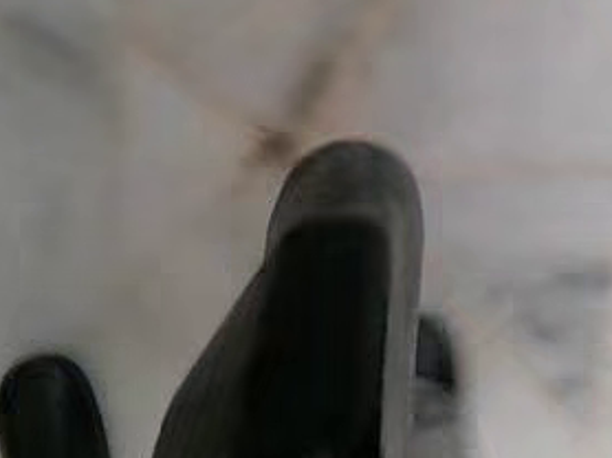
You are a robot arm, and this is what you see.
Point (331,131) or point (271,265): which one is nearer the camera?
1. point (271,265)
2. point (331,131)
-> 1.
What's the depth of point (115,25) in this frame?
1. 674 millimetres
2. 1134 millimetres
3. 400 millimetres
-> 1.
quick q: point (540,245) under 1000 millimetres from the cam?
1. Yes
2. No
-> 1.
How far does the camera sit from point (593,390)?
1. 610 millimetres
2. 1112 millimetres
-> 1.
How far into the scene is point (86,318), counting from the camera?
1. 1055 millimetres
2. 444 millimetres
3. 684 millimetres
-> 3.
Camera-to-point (483,142) range?
1. 617 millimetres
2. 294 millimetres
-> 1.
